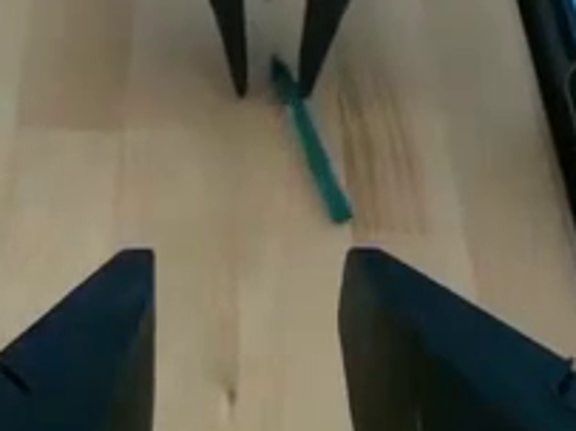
Operator: please estimate depth for the point at (245, 270)
(A) 11.5 cm
(B) 20.5 cm
(C) 36.5 cm
Robot: C
Operator: Is the point at (154, 15) more than 80 cm from where the picture was taken?
(A) Yes
(B) No
Robot: B
Operator: camera to the point at (452, 143) distance pls
(A) 91.5 cm
(B) 41.8 cm
(C) 200.5 cm
Robot: B
Operator: distance camera the point at (262, 165)
(A) 39.3 cm
(B) 73.7 cm
(C) 20.9 cm
(D) 11.1 cm
Robot: A
